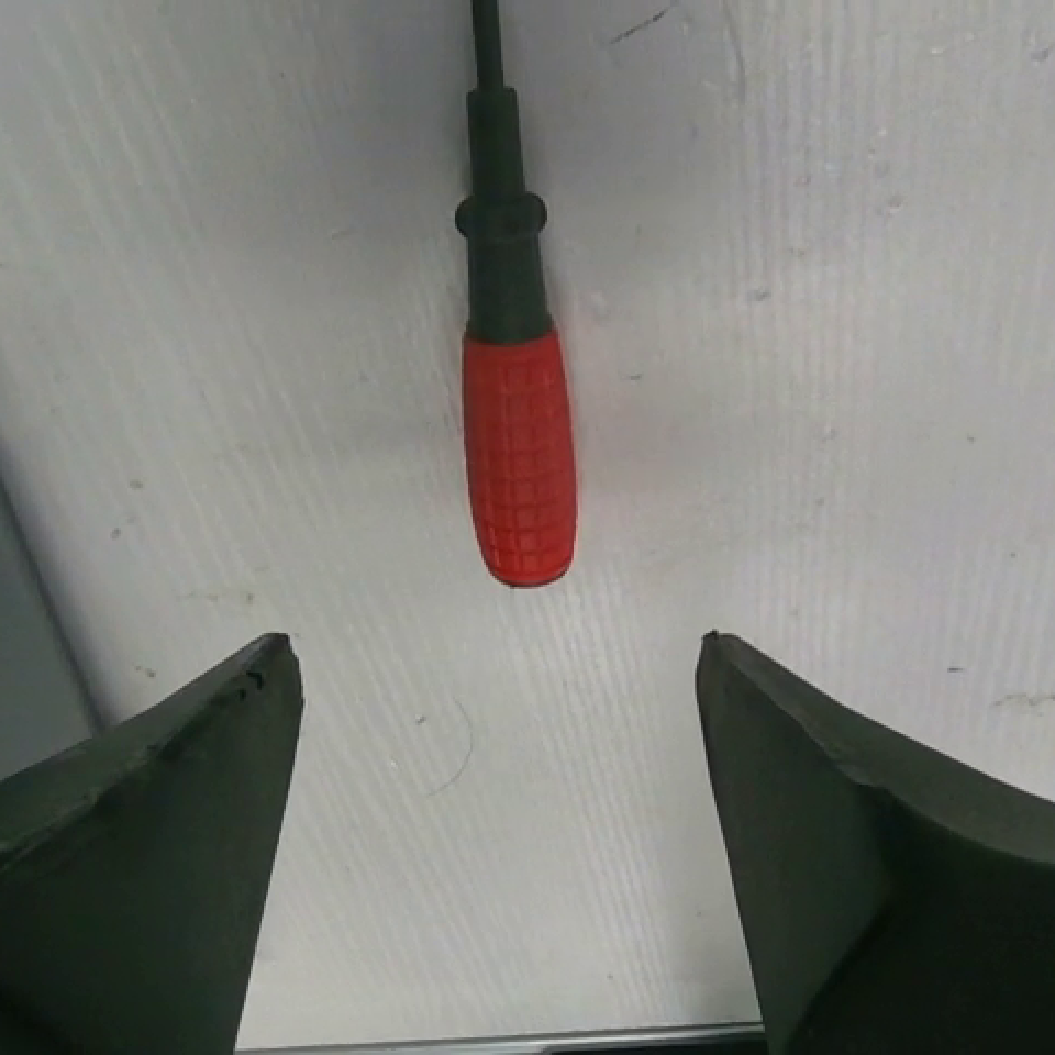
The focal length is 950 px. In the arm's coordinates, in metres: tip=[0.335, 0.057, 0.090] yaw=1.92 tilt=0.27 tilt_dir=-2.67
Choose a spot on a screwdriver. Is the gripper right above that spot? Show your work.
Screwdriver: pixel (517, 471)
Spot straight below the gripper: (513, 467)
Gap right in the image ≈ 0.001 m
Gap up in the image ≈ 0.000 m
Image right, in the arm's axes = (cos(yaw), sin(yaw)) = (cos(1.92), sin(1.92)) = (-0.342, 0.940)
Image up, in the arm's axes = (-sin(yaw), cos(yaw)) = (-0.940, -0.342)
Move = gap right * image right + gap up * image up = 0.001 * (-0.342, 0.940) + 0.000 * (-0.940, -0.342) = (0.000, 0.001) m
Target = tip + move = (0.335, 0.057) + (0.000, 0.001) = (0.335, 0.058) m
Distance to move = sqrt(0.000^2 + 0.001^2) = 0.001 m
Lined up (within 0.02 m)? 0.001 < 0.02, so yes
